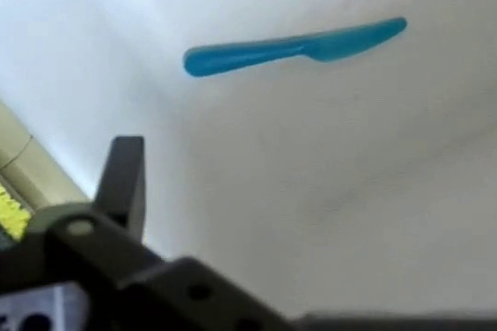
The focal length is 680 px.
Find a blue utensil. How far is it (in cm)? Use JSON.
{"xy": [336, 44], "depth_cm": 52.2}
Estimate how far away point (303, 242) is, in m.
0.580
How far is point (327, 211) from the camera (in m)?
0.579
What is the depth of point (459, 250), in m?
0.573
